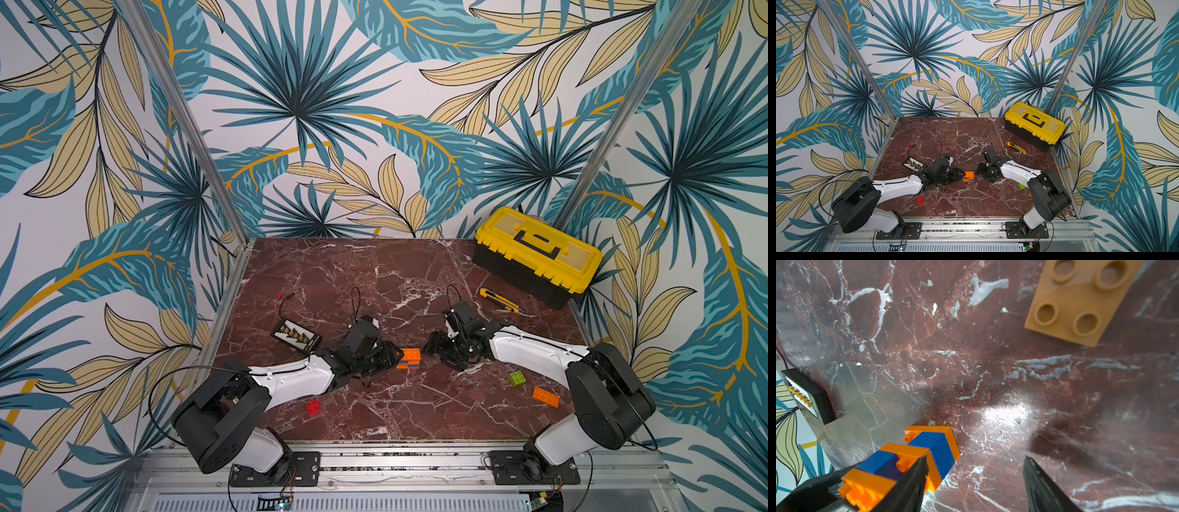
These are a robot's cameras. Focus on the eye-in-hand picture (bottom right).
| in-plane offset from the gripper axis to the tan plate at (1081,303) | Right 4.4 cm, up 8.9 cm. |
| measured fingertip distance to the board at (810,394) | 33.9 cm. |
